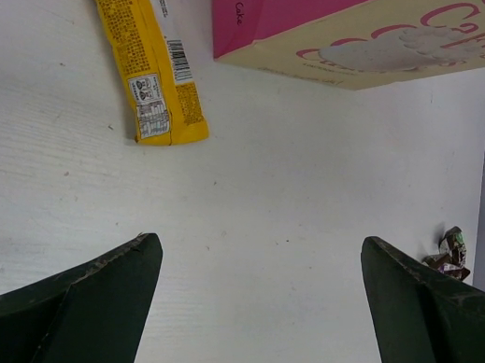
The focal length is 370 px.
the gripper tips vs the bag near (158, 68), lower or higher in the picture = Lower.
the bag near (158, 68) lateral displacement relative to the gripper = Left: 7.5 cm.
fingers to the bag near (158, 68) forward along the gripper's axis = 15.1 cm.
